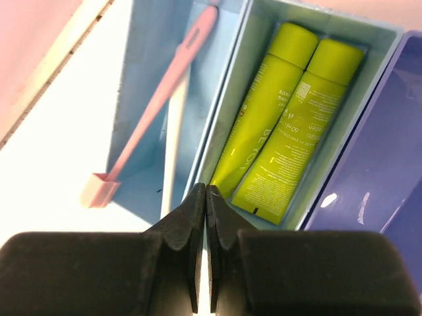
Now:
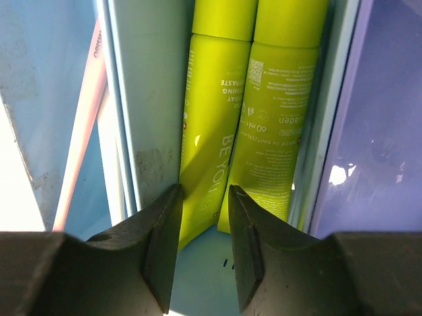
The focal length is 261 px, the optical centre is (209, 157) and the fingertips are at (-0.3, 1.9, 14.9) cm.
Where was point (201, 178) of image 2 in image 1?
[240, 155]
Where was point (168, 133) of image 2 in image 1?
[227, 115]
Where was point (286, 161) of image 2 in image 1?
[303, 157]
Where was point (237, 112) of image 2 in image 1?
[279, 115]
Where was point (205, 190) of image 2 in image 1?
[238, 166]
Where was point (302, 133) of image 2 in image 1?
[319, 140]
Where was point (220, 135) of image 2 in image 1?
[264, 128]
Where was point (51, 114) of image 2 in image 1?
[142, 80]
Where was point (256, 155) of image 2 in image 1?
[285, 148]
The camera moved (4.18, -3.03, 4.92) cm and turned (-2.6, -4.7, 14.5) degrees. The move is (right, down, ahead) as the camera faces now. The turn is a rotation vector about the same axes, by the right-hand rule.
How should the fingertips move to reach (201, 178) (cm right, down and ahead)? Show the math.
In image 1: (240, 155)
Lens distortion: small
Corrected for the turn = (240, 155) rotated by (2.6, 4.7, -14.5) degrees = (259, 133)
Shift in x = 259 - 201 = 58 px
Pixels from centre = 259 - 209 = 50 px
Depth = (focal length * move right - pixels from centre * move ahead) / shift = (261 * 4.18 - 50 * 4.92) / 58 = (1090.98 - 246) / 58 = 844.98 / 58 = 14.6 cm
Right of the camera = (x - centre x) * depth / focal length = (201 - 209) * 14.6 / 261 = -0.4 cm
Down from the camera = (y - centre y) * depth / focal length = (178 - 157) * 14.6 / 261 = 1.2 cm
From the fingertips = (right, down, depth) - fingertips = (-0.4, 1.2, 14.6) - (-0.3, 1.9, 14.9) = (-0.1, -0.7, -0.3) cm
Between the fingers? yes
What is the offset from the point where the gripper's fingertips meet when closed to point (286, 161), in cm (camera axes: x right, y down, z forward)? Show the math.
In image 1: (303, 157)
Lens distortion: small
Corrected for the turn = (303, 157) rotated by (2.6, 4.7, -14.5) degrees = (323, 118)
Shift in y = 118 - 161 = -43 px
Pixels from centre = 118 - 157 = -39 px
Depth = (focal length * move down - pixels from centre * move ahead) / shift = (261 * (-3.03) - (-39) * 4.92) / (-43) = (-790.83 - (-191.88)) / (-43) = -598.95 / (-43) = 13.9 cm
Right of the camera = (x - centre x) * depth / focal length = (286 - 209) * 13.9 / 261 = 4.1 cm
Down from the camera = (y - centre y) * depth / focal length = (161 - 157) * 13.9 / 261 = 0.2 cm
From the fingertips = (right, down, depth) - fingertips = (4.1, 0.2, 13.9) - (-0.3, 1.9, 14.9) = (4.4, -1.7, -1.0) cm
Between the fingers? no
